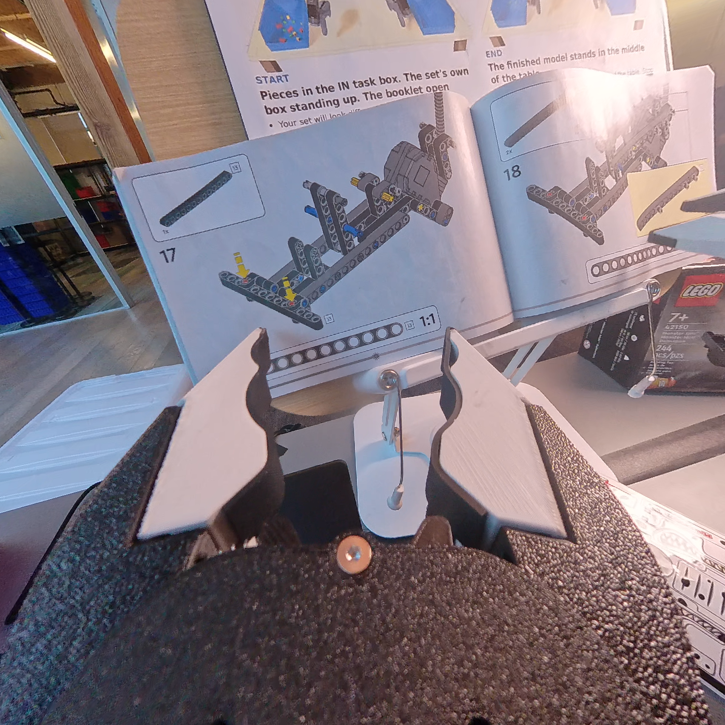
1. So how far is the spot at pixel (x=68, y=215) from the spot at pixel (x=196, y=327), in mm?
Roughly 3896 mm.
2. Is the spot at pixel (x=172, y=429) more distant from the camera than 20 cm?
No
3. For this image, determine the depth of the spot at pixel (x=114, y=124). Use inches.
Somewhere near 63.1 in.
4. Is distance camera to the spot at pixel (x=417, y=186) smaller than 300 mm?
Yes
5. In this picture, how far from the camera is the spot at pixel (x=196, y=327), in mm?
That's 155 mm.
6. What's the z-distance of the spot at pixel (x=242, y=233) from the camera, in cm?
Somewhere near 15.3 cm.
